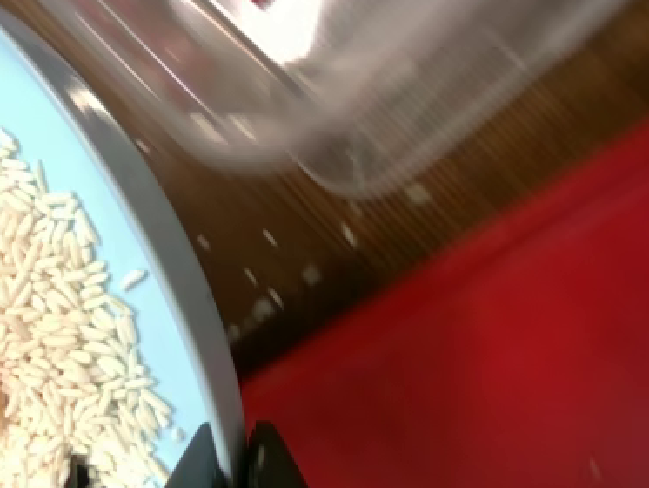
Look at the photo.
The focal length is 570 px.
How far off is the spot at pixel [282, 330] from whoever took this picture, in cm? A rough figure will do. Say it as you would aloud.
Twenty-two centimetres
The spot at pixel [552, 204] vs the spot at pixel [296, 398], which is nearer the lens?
The spot at pixel [552, 204]
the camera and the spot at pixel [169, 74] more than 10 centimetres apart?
Yep
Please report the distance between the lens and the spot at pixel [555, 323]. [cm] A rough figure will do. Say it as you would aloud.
Twenty centimetres
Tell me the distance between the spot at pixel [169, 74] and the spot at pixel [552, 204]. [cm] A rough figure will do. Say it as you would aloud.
Fourteen centimetres
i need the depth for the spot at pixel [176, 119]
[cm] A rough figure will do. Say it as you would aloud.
Twenty-two centimetres
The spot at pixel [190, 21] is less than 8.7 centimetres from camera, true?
Nope
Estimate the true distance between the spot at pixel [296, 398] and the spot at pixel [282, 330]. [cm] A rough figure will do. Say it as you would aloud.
Three centimetres
